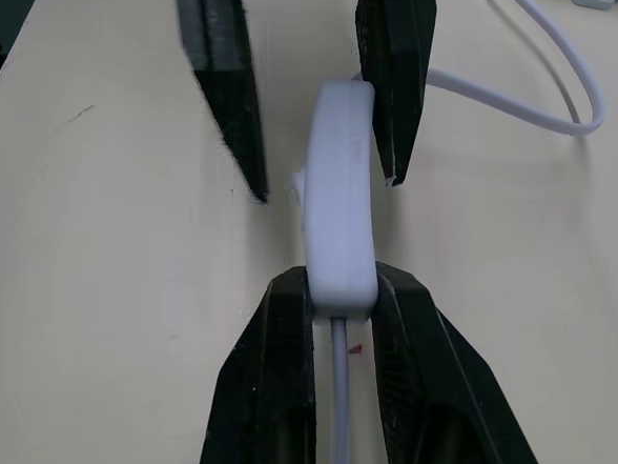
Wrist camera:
Q: How long would a straight line from point x=217, y=43 to point x=75, y=111 be (inches)? Return JSON.
A: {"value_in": 5.3}
Q: How long would a straight line from point x=527, y=452 to point x=177, y=344 be (inches)? Return JSON.
A: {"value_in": 4.6}
Q: How long would a straight line from point x=398, y=137 to point x=385, y=274 be (inches)? Return JSON.
A: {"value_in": 1.4}
Q: Range to point x=177, y=344 (inches)? Return JSON.
A: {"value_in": 5.7}
Q: Say the depth of point x=398, y=137. Give it in inches. Return JSON.
A: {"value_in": 4.0}
